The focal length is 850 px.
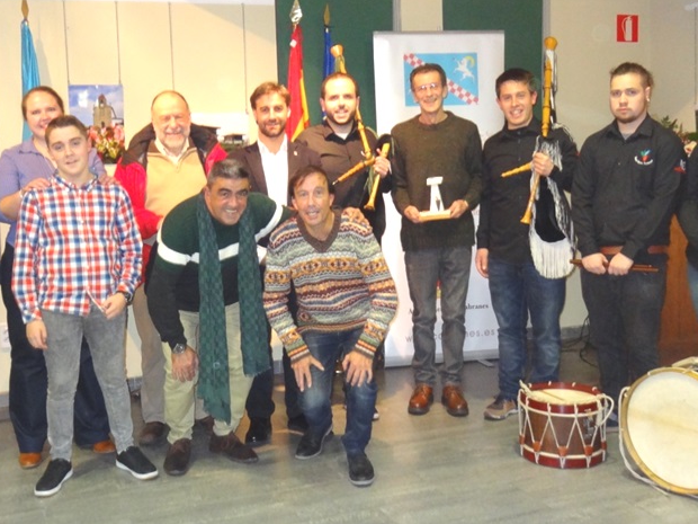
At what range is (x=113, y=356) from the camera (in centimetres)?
343

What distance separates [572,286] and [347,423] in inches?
119

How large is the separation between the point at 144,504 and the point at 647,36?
15.7 feet

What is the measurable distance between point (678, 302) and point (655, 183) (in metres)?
2.05

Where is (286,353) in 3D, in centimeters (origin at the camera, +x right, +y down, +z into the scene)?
(-28, 41, 381)

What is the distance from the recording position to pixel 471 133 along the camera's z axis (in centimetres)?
418

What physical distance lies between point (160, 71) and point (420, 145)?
5.63 ft

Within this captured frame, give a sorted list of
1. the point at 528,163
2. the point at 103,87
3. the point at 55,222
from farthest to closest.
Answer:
the point at 103,87 > the point at 528,163 > the point at 55,222

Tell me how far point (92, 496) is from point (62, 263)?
3.02 ft

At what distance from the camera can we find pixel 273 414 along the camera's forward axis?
4.33 metres

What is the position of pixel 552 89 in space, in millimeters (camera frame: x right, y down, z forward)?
(988, -838, 4178)

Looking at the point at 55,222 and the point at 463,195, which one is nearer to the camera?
the point at 55,222

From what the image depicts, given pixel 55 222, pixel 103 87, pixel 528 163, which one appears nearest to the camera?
pixel 55 222

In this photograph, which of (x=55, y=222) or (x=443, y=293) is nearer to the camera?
(x=55, y=222)

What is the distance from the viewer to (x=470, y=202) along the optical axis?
411cm

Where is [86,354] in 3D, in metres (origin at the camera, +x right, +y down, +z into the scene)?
(-1.17, 0.41, 3.78)

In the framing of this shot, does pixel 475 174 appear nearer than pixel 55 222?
No

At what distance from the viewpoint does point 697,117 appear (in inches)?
226

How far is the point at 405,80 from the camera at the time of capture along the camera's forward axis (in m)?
5.26

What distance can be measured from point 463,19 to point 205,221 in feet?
9.29

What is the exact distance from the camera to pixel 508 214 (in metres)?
4.10

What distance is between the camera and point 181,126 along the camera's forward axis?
371 cm

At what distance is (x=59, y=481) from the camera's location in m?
3.39
